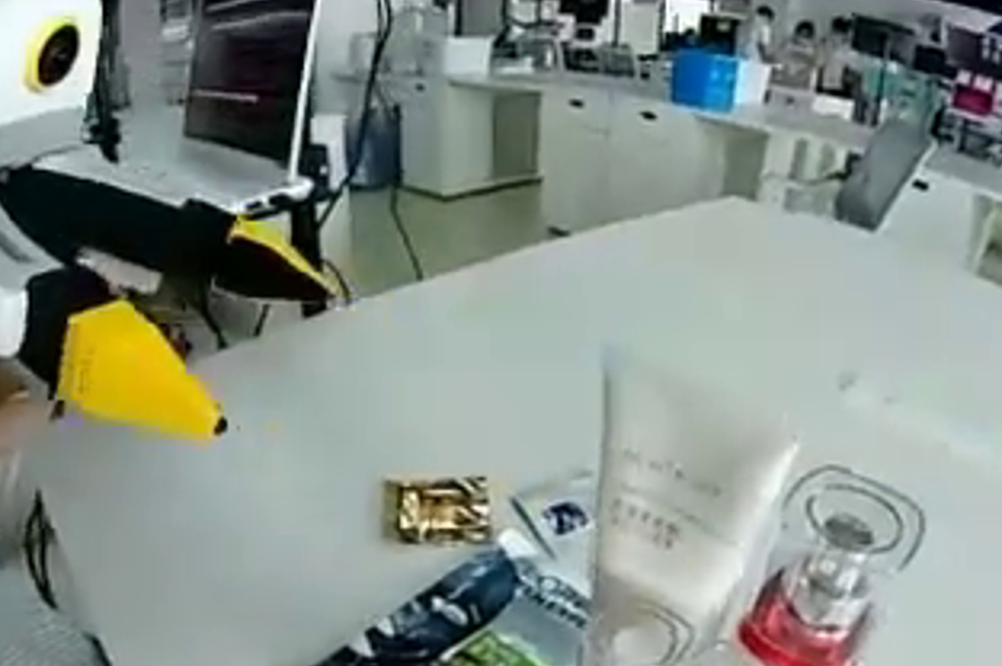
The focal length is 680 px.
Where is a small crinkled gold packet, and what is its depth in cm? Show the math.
Position in the image: (443, 510)
Endpoints: (382, 512), (491, 512)
Apparent size = 491 - 382 = 109 px
Actual size ≈ 6.7 cm
Distance from the camera = focal length * actual size / apparent size = 680 * 6.7 / 109 = 41.8 cm
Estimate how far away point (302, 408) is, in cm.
50.3
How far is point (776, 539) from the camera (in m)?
0.173
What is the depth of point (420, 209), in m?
3.457
